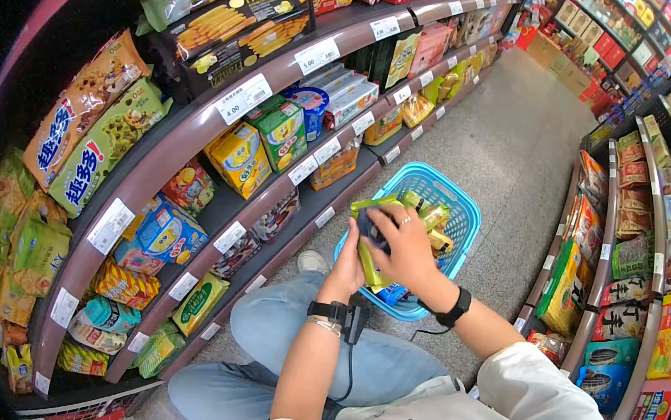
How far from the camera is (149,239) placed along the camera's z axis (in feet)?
1.189

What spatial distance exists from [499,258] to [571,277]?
1.174 ft

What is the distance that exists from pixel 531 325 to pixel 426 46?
1.074 meters

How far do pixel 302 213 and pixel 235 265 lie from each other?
0.913 feet

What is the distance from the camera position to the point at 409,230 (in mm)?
357

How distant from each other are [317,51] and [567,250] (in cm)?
118.5

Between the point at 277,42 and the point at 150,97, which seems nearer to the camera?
the point at 150,97

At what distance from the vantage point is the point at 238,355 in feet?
2.551

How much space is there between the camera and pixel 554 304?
645mm

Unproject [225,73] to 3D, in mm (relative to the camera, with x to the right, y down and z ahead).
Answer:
(-141, -172, 268)

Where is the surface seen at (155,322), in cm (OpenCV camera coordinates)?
(-45.9, 26.8, 47.5)

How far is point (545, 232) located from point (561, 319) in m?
0.542

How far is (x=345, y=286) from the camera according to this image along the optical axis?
1.302 ft

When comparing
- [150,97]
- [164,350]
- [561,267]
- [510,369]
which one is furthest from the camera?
[561,267]

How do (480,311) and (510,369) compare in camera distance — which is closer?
(510,369)

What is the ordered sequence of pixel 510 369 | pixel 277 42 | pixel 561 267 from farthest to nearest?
pixel 561 267 > pixel 277 42 > pixel 510 369

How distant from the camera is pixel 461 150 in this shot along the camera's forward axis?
1.148m

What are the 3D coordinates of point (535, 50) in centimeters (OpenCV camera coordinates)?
(211.5, -181.2, 172.9)

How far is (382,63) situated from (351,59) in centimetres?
10.4

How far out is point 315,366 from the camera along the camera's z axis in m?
0.310

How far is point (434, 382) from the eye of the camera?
1.194 ft

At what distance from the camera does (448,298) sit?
0.333 metres
